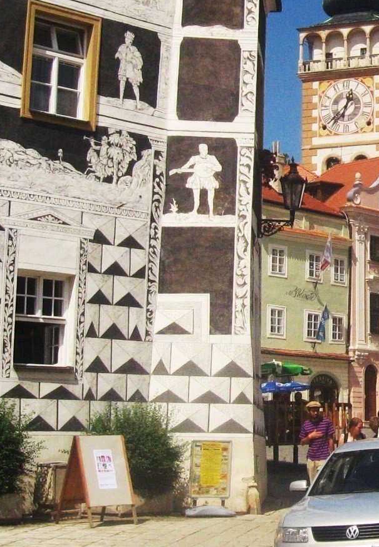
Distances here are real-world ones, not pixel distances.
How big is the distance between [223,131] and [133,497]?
6.18 meters

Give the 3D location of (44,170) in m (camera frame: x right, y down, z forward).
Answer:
(-2.15, -1.53, 17.35)

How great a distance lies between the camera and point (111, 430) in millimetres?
17390

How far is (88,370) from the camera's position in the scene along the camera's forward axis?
57.6ft

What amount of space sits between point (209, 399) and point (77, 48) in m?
5.85

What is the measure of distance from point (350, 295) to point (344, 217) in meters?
4.33

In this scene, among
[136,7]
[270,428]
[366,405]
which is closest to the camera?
[136,7]

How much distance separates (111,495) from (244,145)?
6.24m

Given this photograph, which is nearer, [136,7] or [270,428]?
[136,7]

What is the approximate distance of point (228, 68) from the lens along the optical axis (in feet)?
62.5

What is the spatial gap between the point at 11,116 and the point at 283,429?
68.7 feet

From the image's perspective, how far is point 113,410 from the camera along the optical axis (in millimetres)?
17735

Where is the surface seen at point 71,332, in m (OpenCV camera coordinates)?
(-1.75, 0.86, 17.46)

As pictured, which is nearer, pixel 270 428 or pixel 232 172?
pixel 232 172

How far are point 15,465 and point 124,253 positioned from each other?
3894 millimetres

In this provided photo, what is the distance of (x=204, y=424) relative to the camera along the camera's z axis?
18.1 m

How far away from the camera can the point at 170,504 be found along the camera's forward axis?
698 inches

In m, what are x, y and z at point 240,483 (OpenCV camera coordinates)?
(0.77, 3.16, 17.85)

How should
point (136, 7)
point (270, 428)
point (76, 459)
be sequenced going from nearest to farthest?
point (76, 459) < point (136, 7) < point (270, 428)

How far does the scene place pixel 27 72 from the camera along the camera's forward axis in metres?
17.3

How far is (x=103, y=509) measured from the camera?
52.8 ft

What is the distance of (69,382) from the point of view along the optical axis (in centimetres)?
1733

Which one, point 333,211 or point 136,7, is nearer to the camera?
point 136,7
